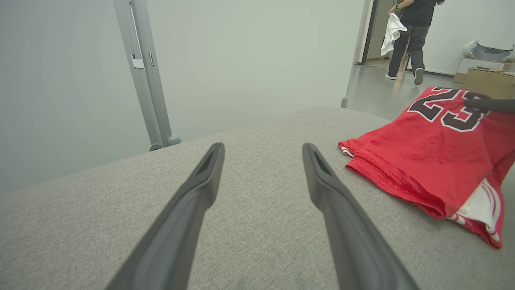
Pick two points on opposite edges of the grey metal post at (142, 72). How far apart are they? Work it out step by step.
True size: about 7.3 cm
Opposite edges: (131, 75), (158, 69)
Size in the image = sqrt((158 - 131)^2 + (75 - 69)^2) = 28 px
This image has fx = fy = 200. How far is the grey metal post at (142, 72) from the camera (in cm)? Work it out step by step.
Distance = focal length * true size / size in the image = 200 * 7.3 / 28 = 52.1 cm
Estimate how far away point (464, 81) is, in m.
2.581
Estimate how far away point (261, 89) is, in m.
0.801
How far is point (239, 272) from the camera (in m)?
0.157
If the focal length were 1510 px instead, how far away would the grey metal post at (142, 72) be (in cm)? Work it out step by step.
Distance = focal length * true size / size in the image = 1510 * 7.3 / 28 = 393.7 cm
